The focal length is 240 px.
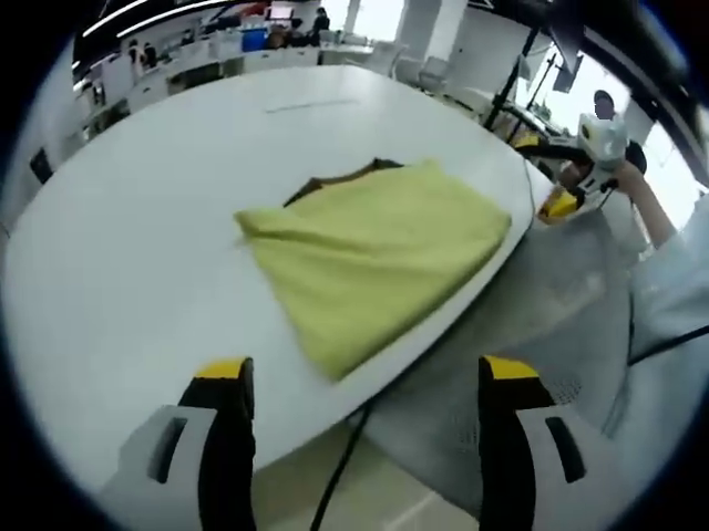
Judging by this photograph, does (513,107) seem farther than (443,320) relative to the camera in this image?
Yes

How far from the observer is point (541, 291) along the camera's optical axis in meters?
0.294

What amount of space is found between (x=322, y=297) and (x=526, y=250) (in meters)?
0.351

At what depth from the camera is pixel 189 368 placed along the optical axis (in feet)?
0.496

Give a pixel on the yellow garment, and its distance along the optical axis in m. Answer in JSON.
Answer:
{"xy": [371, 254], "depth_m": 0.261}

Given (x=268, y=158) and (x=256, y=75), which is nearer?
(x=268, y=158)

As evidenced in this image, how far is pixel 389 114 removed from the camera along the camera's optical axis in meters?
0.538

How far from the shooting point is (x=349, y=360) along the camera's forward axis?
0.628 ft

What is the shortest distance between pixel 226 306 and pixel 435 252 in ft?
0.800

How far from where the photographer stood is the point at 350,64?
168.2 centimetres

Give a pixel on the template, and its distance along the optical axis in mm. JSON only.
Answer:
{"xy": [332, 180], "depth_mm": 322}

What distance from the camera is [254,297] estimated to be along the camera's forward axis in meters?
0.206

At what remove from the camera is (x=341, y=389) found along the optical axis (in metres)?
0.177

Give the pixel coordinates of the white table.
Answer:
(133, 254)

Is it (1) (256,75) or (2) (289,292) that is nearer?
(2) (289,292)

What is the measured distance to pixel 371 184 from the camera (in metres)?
0.336

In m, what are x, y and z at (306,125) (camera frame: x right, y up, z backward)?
(-0.124, 0.284, -0.418)

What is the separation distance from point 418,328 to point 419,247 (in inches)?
4.09

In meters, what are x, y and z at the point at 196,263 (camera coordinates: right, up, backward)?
(-0.185, -0.002, -0.209)

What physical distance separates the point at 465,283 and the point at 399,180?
192mm
